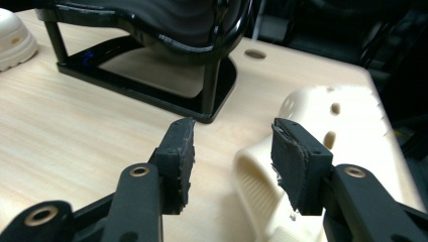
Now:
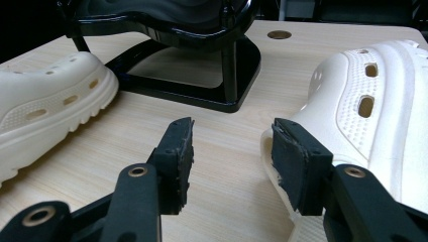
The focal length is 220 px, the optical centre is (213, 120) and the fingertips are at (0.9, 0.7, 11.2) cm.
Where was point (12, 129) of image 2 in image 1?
out of view
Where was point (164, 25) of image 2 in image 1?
[152, 30]
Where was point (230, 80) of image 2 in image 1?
[209, 93]
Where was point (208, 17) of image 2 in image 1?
[197, 30]
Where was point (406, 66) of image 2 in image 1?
[361, 110]
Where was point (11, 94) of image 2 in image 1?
out of view
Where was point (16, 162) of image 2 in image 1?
out of view
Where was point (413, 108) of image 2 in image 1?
[366, 147]
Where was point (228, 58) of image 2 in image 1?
[211, 74]
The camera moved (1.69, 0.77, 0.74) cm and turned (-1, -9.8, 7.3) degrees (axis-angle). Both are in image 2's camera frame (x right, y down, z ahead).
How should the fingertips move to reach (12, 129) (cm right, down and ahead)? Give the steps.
Match in image 1: out of view, so can't triangulate
Estimated depth ≈ 20.9 cm
Right of the camera ≈ -19.3 cm
Down from the camera ≈ 0.8 cm
From the fingertips = (right, down, depth) − fingertips = (-19.3, 0.8, 20.9) − (0.9, 0.7, 11.2) = (-20.2, 0.1, 9.7) cm
Between the fingers? no
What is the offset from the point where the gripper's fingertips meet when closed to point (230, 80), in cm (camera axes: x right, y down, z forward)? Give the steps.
Match in image 1: (209, 93)
Lens distortion: small
With the camera's turn undone = (209, 93) rotated by (1, 9.8, -7.3) degrees = (243, 87)
Shift in x = 243 − 230 = 13 px
Pixels from centre = 243 − 213 = 30 px
Depth = (focal length × move right − pixels from centre × move ahead) / shift = (220 × 1.69 − 30 × 0.74) / 13 = (371.8 − 22.2) / 13 = 349.6 / 13 = 26.9 cm
Right of the camera = (x − centre x) × depth / focal length = (230 − 213) × 26.9 / 220 = 2.1 cm
Down from the camera = (y − centre y) × depth / focal length = (80 − 120) × 26.9 / 220 = -4.9 cm
From the fingertips = (right, down, depth) − fingertips = (2.1, -4.9, 26.9) − (0.9, 0.7, 11.2) = (1.2, -5.6, 15.7) cm
Between the fingers? no
